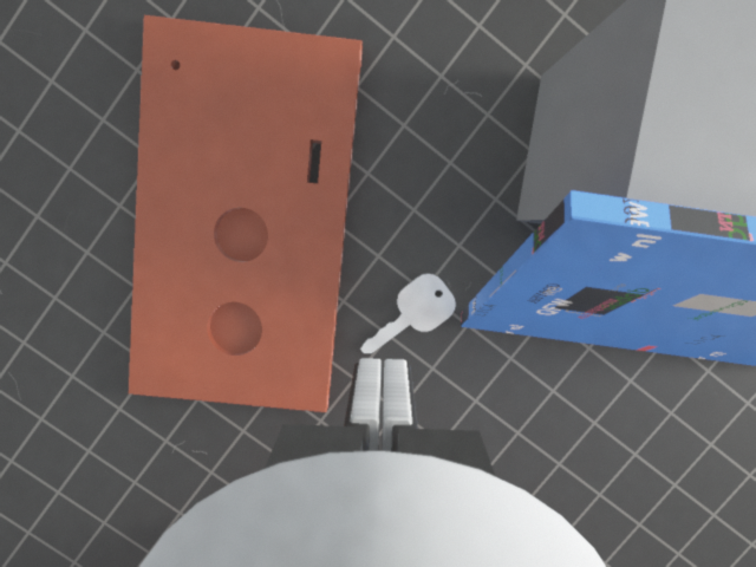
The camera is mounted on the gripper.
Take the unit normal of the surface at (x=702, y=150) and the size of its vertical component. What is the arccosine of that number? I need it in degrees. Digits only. 0
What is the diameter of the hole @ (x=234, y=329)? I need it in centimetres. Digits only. 2.6
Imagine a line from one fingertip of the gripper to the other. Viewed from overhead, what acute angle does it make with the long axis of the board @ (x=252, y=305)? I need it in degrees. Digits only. 86
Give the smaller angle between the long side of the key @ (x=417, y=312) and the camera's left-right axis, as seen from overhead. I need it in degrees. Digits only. 37
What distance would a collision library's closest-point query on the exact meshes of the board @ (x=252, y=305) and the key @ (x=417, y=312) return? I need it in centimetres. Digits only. 1.4
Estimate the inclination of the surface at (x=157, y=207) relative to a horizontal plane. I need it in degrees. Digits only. 0
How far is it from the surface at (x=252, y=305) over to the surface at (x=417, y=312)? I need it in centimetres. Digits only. 7.9
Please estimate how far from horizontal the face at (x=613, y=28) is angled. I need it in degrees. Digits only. 90
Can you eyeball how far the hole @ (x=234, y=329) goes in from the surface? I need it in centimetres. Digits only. 0.4
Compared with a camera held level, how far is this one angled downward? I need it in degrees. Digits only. 83
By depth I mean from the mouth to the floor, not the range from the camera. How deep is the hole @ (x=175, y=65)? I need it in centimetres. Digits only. 0.5
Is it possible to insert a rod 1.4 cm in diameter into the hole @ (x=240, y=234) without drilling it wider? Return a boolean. true
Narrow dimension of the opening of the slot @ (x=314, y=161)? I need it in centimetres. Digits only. 0.5
